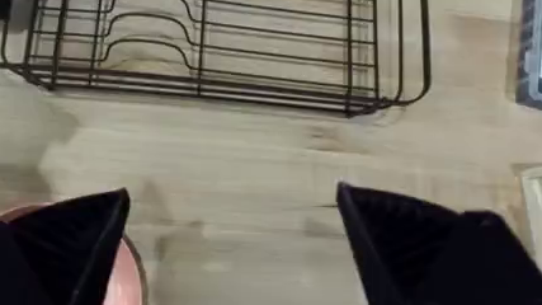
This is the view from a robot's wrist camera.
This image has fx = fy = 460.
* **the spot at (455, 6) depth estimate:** 57.3 centimetres
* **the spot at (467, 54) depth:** 56.1 centimetres
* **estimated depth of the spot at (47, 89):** 45.4 centimetres
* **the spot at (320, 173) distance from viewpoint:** 49.2 centimetres
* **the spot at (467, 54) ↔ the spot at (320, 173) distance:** 23.2 centimetres
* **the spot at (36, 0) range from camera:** 45.9 centimetres
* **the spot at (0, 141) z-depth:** 43.4 centimetres
